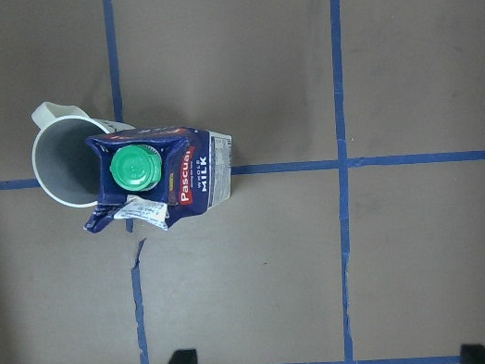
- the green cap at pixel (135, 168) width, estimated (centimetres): 3
